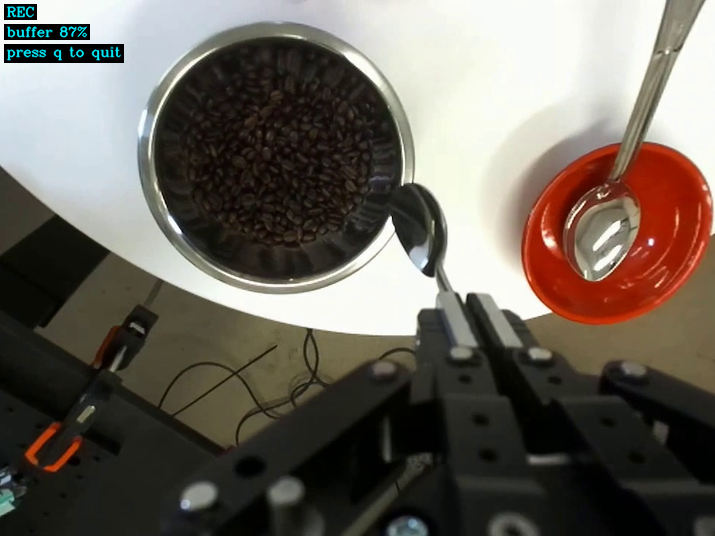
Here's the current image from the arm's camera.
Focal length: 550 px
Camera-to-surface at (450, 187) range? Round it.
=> 51 cm
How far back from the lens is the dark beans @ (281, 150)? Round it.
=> 44 cm
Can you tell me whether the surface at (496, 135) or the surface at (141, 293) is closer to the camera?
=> the surface at (496, 135)
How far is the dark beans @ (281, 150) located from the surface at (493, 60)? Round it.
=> 20 cm
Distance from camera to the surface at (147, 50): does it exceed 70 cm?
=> no
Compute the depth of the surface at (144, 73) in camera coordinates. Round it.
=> 44 cm
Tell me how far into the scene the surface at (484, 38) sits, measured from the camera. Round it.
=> 46 cm
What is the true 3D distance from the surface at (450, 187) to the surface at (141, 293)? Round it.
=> 112 cm
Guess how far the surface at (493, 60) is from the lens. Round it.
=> 46 cm
